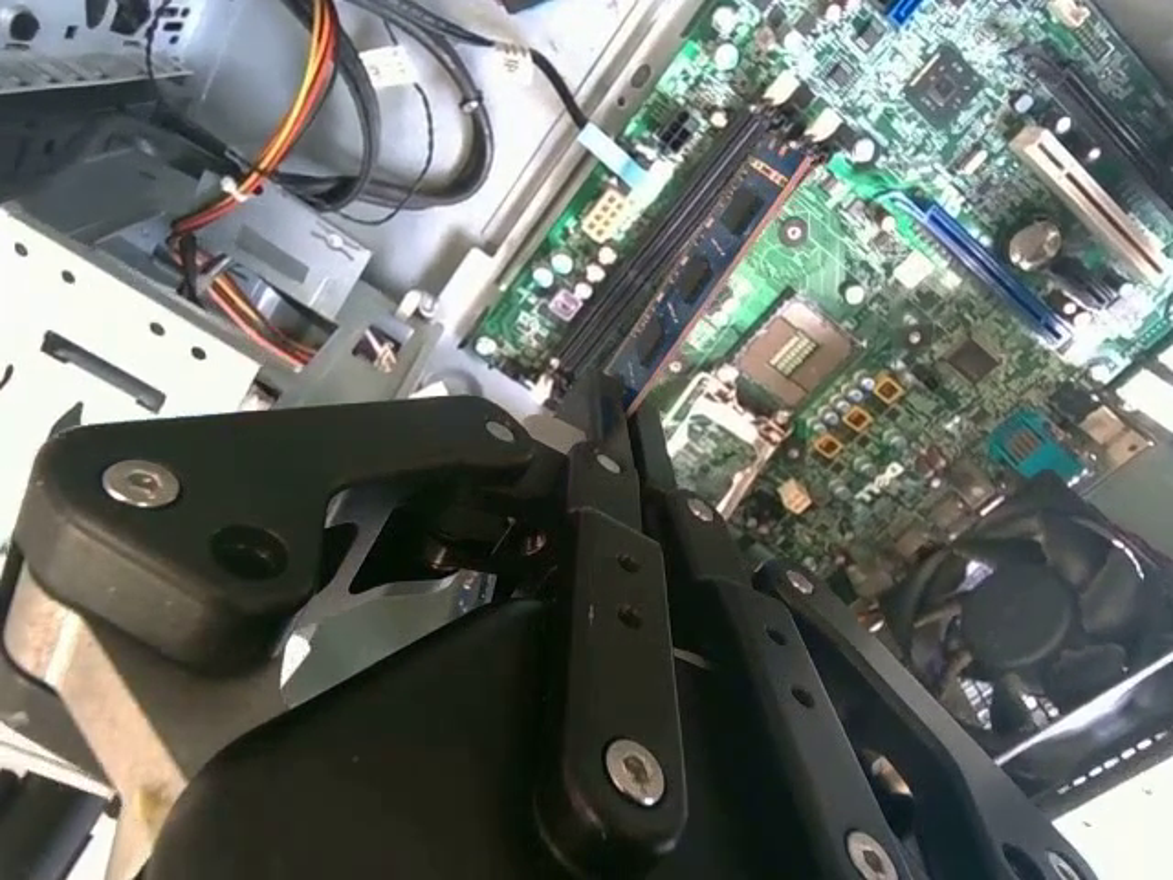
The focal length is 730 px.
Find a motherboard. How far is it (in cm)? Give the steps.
Location: (877, 275)
Endpoints: (654, 86), (1141, 433)
Size in the image = √((1141 − 654)² + (433 − 86)²) = 598 px
Actual size ≈ 25.2 cm
Depth = focal length × actual size ÷ size in the image = 730 × 25.2 ÷ 598 = 30.8 cm
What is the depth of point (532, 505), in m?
0.110
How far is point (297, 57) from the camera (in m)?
0.276
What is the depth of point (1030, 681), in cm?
25.2
